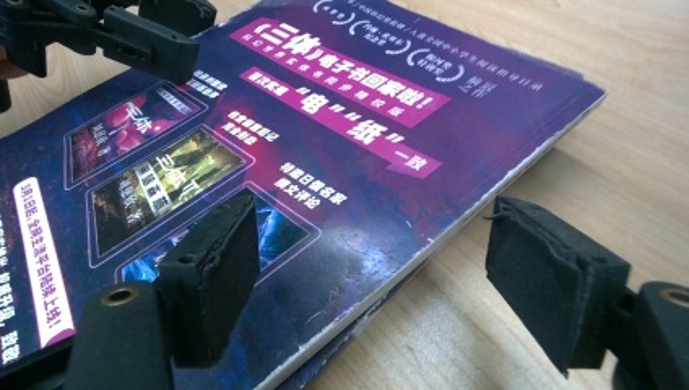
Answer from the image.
- So how far away from us is the point at 325,147 in this picture (centimeters)? Digits only.
= 14.1
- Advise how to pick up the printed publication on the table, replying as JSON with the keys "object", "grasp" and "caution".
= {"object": "printed publication", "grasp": "pinch it firmly by the spine or a edge, holding all the pages together", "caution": "avoid bending the cover or letting the pages fan open"}
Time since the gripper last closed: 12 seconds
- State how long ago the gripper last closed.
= The gripper last closed 12 seconds ago.
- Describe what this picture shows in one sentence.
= A glossy purple and dark blue publication with Chinese text lies on a light wooden surface, with black gripper fingers in the foreground and another black mechanical part at the top left.
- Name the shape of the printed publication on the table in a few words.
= Flat and rectangular
